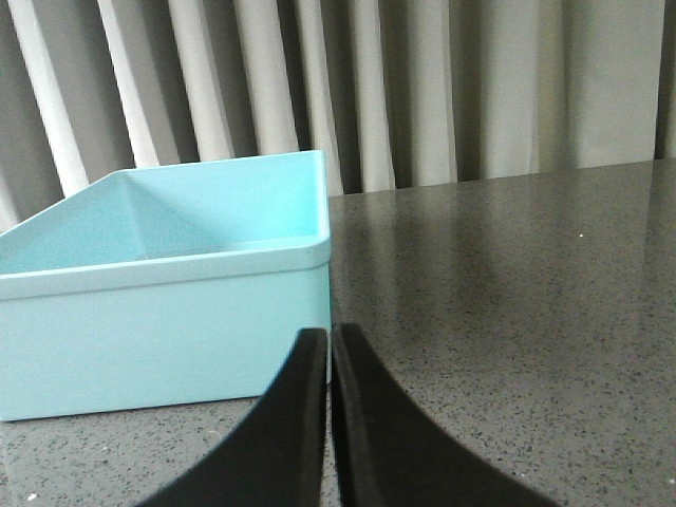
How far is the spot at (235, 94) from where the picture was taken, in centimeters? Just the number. 74.7
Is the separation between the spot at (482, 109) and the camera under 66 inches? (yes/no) yes
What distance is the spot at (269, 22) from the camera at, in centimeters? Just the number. 69.0
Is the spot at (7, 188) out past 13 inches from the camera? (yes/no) yes
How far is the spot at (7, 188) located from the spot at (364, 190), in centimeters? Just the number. 52.0
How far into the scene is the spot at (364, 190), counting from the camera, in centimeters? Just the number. 78.1
